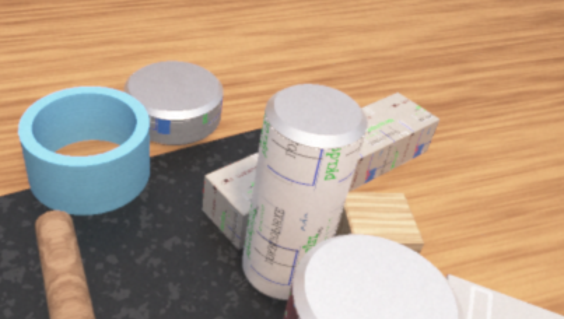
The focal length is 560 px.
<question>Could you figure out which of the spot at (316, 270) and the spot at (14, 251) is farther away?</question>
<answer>the spot at (14, 251)</answer>
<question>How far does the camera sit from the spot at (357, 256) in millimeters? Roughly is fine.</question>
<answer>about 240 millimeters</answer>
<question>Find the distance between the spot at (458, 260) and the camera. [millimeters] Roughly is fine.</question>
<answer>about 414 millimeters</answer>
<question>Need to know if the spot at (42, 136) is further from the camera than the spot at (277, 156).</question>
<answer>yes</answer>
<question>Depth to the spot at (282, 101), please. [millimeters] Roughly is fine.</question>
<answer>about 295 millimeters</answer>
